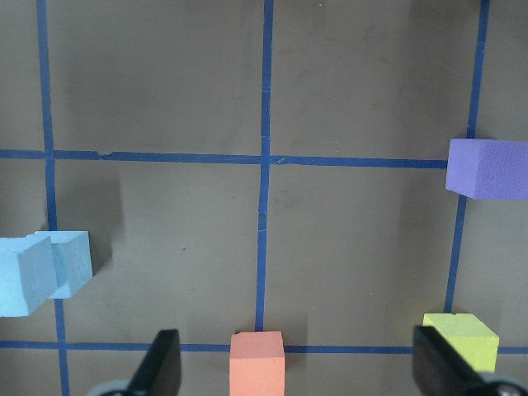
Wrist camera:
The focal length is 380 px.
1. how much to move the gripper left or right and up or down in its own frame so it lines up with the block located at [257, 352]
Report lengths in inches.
You'd move 0.9 inches to the left and 5.8 inches down.
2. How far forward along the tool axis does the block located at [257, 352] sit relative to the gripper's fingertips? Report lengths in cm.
I'd say 26.1 centimetres.
